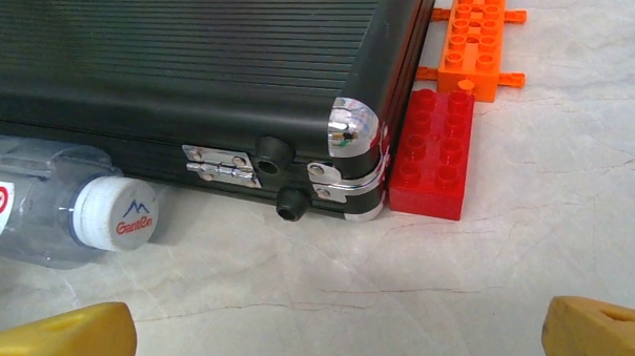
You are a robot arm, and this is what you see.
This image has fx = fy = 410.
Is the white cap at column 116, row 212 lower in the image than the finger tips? no
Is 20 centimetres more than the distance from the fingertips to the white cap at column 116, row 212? yes
